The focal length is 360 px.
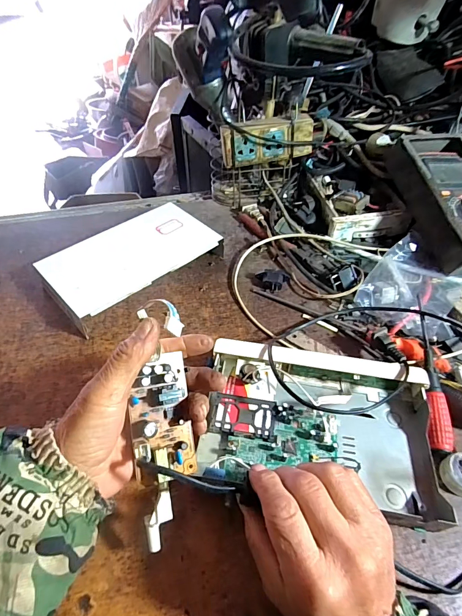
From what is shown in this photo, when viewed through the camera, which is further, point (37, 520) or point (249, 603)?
point (249, 603)

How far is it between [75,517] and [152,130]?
1.731 m

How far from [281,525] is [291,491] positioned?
0.085ft

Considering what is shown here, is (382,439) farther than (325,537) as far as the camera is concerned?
Yes

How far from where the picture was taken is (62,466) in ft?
0.767

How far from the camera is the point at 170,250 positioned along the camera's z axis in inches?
19.44

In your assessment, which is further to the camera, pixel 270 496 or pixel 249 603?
pixel 249 603

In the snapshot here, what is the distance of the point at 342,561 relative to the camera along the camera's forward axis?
210mm

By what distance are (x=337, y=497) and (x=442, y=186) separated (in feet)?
1.500

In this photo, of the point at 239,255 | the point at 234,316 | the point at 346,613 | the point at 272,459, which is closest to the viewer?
the point at 346,613

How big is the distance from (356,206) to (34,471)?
1.703ft

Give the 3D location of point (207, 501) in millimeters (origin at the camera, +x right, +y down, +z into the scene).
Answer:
(-21, 171, 315)

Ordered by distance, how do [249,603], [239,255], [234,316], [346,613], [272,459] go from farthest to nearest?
[239,255] → [234,316] → [272,459] → [249,603] → [346,613]

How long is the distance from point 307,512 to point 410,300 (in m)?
0.323

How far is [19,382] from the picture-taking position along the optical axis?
0.391 m

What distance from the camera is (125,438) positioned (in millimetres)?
285

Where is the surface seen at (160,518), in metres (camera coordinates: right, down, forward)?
(-0.053, 0.158, 0.267)

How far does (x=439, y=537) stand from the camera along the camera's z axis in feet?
0.991

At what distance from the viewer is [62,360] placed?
411 mm

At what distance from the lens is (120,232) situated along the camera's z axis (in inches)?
20.06

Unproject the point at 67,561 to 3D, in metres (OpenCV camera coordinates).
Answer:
(-0.100, 0.156, 0.220)

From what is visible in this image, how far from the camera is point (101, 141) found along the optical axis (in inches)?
95.47

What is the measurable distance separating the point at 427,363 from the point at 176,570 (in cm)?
30.8
